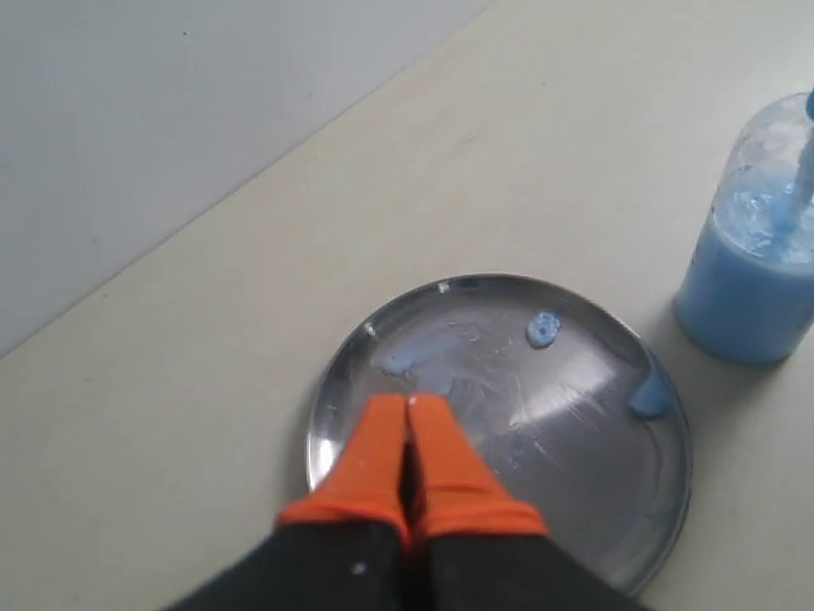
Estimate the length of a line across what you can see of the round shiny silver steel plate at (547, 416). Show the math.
Real size ≈ 25.9 cm
Edge pixels: (337, 354), (691, 473)
Size in the image = √((691 - 337)² + (473 - 354)²) = 373 px
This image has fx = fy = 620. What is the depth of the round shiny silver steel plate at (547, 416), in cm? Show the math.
Depth = focal length × real size / size in the image = 620 × 25.9 / 373 = 43.1 cm
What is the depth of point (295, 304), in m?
0.541
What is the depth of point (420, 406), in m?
0.111
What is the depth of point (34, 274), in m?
0.531
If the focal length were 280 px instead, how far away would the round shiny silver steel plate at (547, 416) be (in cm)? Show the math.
Depth = focal length × real size / size in the image = 280 × 25.9 / 373 = 19.4 cm
